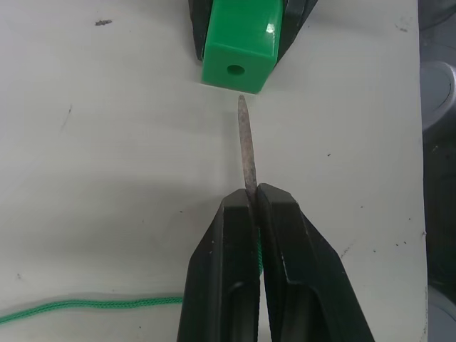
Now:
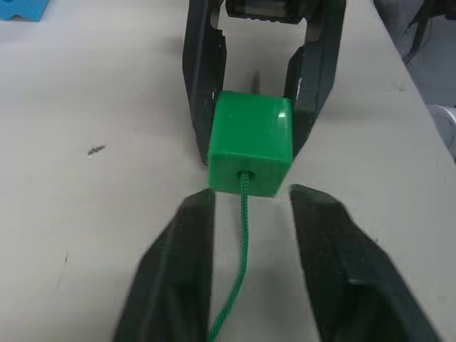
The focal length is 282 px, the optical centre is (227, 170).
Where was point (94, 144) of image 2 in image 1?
[101, 17]
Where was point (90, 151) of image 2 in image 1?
[97, 22]
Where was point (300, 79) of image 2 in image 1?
out of view
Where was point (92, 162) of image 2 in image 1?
[97, 34]
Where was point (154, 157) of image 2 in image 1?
[156, 42]
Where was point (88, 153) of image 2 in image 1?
[96, 24]
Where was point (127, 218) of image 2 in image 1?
[125, 90]
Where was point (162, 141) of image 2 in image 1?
[165, 28]
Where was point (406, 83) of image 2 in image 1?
[411, 23]
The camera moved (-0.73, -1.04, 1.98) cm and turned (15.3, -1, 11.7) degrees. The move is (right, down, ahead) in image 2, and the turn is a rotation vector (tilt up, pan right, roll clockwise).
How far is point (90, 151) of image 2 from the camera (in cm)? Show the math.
Match in image 1: (97, 22)
Lens distortion: small
Without the rotation = (97, 22) rotated by (-15.3, 1, -11.7) degrees = (96, 134)
Disparity in y = 134 - 151 = -17 px
Pixels from centre = 134 - 170 = -36 px
Depth = (focal length · move down - pixels from centre · move ahead) / disparity = (282 · (-1.04) - (-36) · 1.98) / (-17) = (-293.28 - (-71.28)) / (-17) = -222 / (-17) = 13.1 cm
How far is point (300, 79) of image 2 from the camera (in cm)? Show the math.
Match in image 1: out of view, so can't triangulate
Depth by eye ≈ 10.2 cm
